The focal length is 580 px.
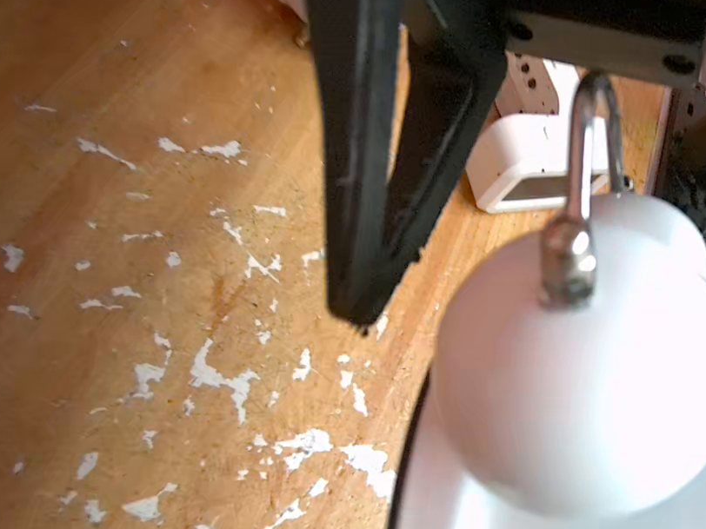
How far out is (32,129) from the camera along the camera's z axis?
0.291 meters

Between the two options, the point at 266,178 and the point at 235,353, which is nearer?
the point at 235,353

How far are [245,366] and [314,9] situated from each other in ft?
0.622

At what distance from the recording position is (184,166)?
12.00 inches

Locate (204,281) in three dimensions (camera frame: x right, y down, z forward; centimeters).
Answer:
(-5.8, 0.8, 28.6)

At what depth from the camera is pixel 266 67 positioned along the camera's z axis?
339mm

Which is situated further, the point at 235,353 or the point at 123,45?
the point at 123,45

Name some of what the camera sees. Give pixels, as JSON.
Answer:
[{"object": "thin metal handle", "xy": [583, 175]}]

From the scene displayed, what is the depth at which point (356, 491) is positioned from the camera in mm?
267

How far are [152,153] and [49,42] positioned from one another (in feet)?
0.184

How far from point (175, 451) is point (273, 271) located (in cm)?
8.2

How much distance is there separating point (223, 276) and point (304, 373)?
0.052 m

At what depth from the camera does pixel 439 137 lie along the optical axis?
0.484 feet

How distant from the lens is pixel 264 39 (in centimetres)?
34.5

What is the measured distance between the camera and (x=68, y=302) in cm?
26.9

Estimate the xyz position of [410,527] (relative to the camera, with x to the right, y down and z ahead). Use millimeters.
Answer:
(7, 30, 70)

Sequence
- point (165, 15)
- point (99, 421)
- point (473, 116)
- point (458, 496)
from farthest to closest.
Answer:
point (165, 15), point (99, 421), point (473, 116), point (458, 496)

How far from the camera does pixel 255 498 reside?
25.6cm
